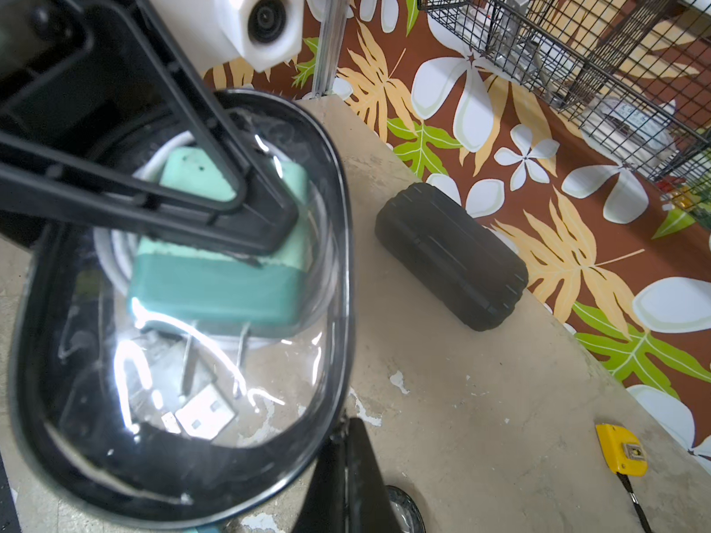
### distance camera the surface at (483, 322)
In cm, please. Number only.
45.8

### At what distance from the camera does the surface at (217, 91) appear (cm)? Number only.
8.2

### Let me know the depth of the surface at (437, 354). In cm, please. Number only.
45.3

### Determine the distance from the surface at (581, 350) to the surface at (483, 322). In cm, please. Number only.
22.1

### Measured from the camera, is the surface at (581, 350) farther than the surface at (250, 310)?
yes

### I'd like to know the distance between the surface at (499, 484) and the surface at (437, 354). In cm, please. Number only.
16.2

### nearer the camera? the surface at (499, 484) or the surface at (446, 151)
surface at (499, 484)

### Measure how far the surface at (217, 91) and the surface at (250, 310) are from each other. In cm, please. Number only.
5.9

